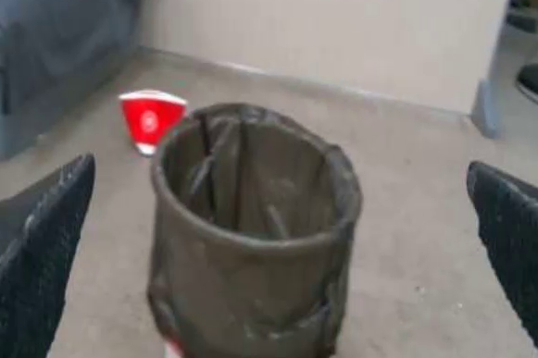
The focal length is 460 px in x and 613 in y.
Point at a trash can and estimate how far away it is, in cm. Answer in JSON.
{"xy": [252, 268], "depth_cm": 44.6}
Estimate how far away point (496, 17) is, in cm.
143.7
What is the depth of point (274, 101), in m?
1.43
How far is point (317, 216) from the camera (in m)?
0.61
